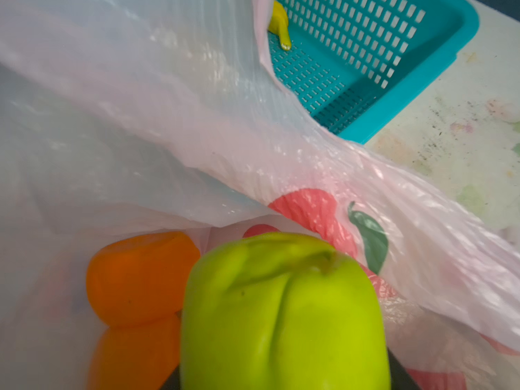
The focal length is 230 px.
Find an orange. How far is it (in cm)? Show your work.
Pixel: (137, 274)
Edge pixels: (132, 237), (156, 318)
Apparent span = √((156 - 132)² + (318 - 237)²) = 84 px
Actual span ≈ 5.6 cm
Distance = focal length × actual span / apparent span = 230 × 5.6 / 84 = 15.3 cm
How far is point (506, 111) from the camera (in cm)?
29.8
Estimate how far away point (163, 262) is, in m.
0.160
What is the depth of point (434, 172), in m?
0.267
